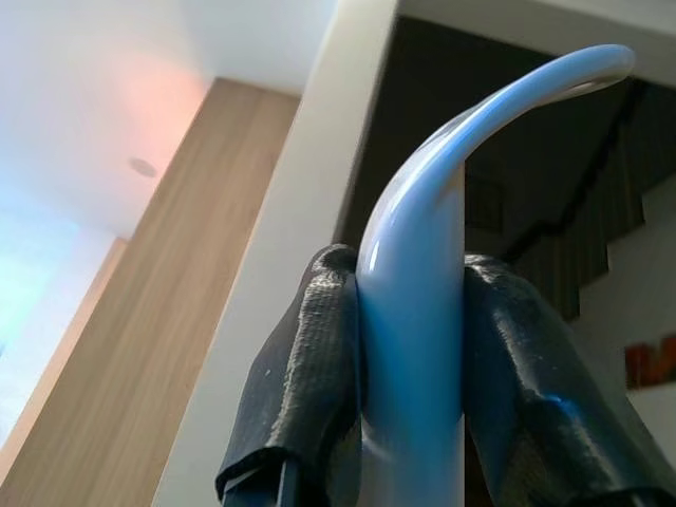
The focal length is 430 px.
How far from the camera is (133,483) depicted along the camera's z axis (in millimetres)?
890

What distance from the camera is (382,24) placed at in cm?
97.9

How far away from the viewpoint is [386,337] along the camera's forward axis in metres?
0.075

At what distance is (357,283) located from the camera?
3.14 inches

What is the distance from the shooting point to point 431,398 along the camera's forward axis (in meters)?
0.076

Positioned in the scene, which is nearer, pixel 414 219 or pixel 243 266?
pixel 414 219

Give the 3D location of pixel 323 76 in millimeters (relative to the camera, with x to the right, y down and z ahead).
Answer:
(-30, -364, 920)

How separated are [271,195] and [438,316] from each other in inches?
30.48

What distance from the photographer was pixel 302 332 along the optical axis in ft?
0.213

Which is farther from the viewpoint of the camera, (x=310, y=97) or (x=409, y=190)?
(x=310, y=97)

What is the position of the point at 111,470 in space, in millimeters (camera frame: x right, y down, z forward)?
(-489, 487, 921)

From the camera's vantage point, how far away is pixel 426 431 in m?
0.076

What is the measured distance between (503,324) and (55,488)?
45.96 inches

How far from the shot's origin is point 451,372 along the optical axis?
0.251 ft

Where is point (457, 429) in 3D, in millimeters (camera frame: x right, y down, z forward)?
(22, 34, 78)

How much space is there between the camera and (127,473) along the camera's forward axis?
2.988 feet

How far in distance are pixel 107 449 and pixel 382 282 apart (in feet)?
3.631

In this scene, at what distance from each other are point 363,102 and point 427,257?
87.5 centimetres

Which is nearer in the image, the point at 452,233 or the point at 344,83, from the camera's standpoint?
the point at 452,233

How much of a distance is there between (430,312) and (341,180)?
782 millimetres

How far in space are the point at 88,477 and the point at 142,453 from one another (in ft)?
0.386
